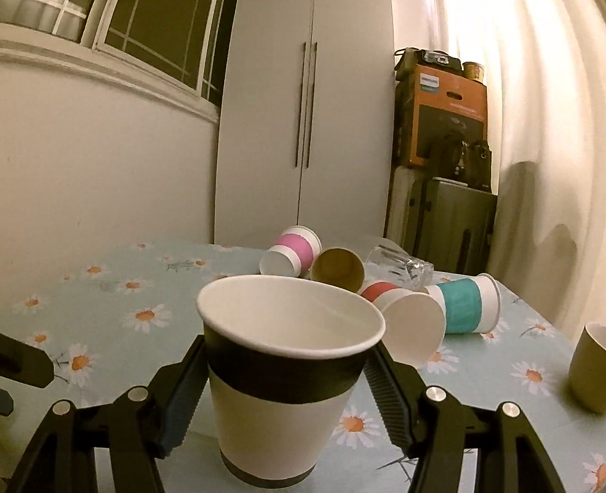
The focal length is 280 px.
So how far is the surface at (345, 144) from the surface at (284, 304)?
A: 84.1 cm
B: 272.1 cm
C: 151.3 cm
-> C
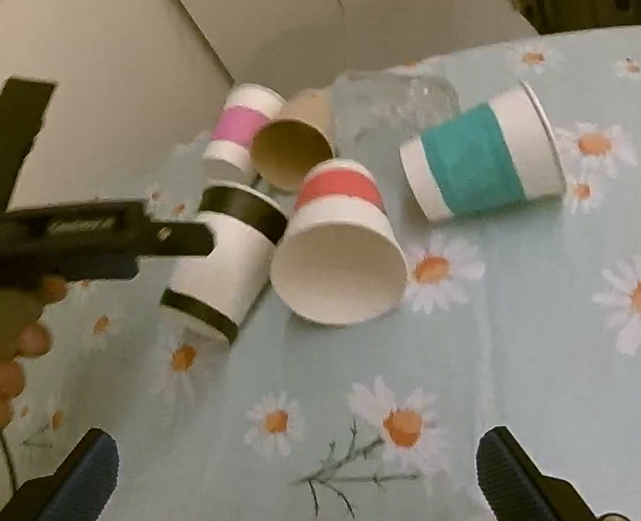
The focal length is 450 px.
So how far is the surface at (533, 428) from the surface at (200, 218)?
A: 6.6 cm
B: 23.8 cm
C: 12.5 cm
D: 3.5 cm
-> B
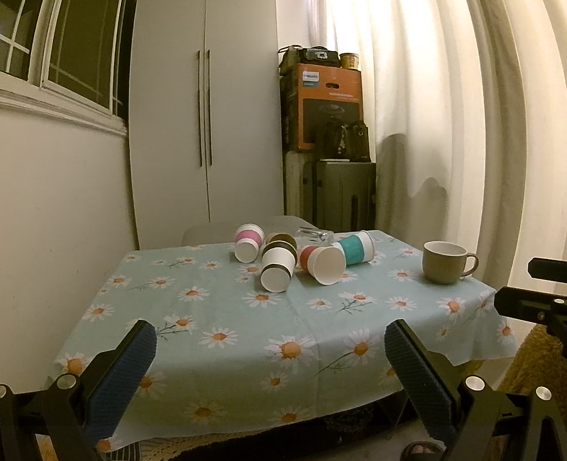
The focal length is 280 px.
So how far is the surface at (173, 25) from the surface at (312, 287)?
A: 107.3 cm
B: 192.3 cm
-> B
